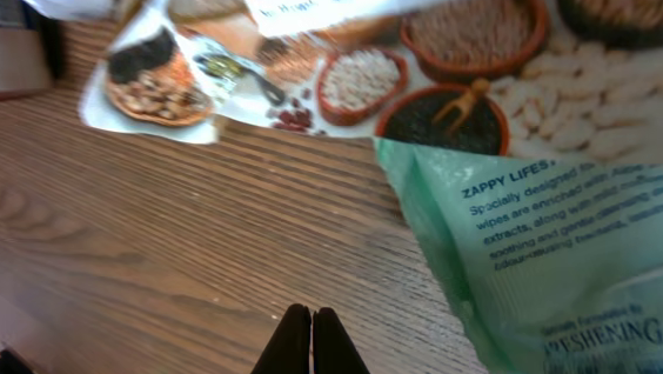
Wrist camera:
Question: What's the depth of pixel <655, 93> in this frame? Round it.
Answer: 0.05 m

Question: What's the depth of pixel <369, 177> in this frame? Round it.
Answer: 0.12 m

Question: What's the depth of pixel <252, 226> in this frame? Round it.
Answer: 0.15 m

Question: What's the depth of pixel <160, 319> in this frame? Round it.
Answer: 0.20 m

